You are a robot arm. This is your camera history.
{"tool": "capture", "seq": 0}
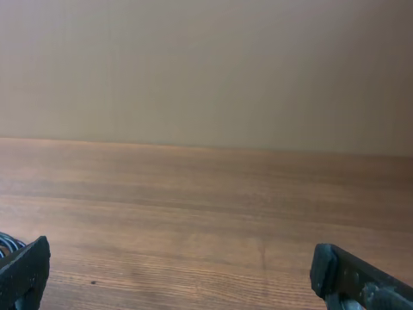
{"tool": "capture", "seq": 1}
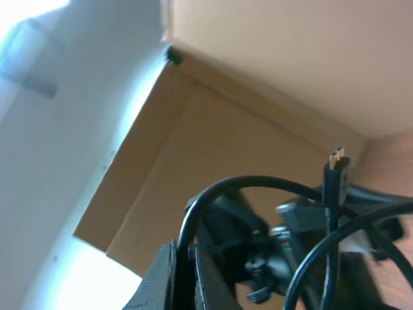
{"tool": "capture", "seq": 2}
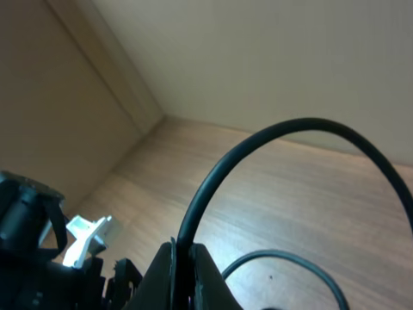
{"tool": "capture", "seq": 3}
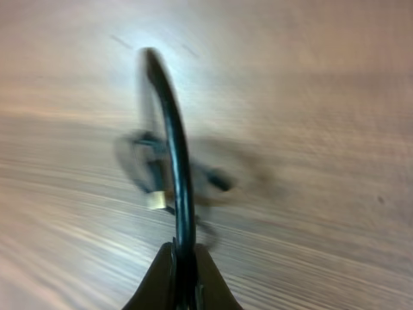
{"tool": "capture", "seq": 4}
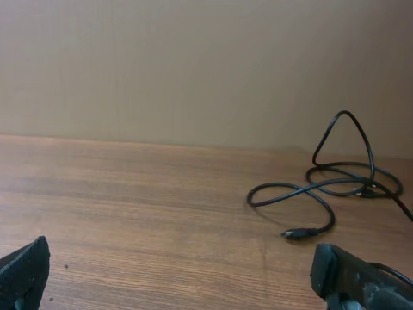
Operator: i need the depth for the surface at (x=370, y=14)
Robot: 511 millimeters
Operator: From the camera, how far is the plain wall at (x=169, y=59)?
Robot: 562 millimeters
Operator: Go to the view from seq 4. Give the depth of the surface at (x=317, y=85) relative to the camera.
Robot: 571 millimeters
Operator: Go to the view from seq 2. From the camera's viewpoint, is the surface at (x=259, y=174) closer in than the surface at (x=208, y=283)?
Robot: no
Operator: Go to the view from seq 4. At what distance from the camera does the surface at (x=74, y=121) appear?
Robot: 630 millimeters
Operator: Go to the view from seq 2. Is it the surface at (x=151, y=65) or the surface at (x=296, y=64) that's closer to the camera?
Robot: the surface at (x=296, y=64)
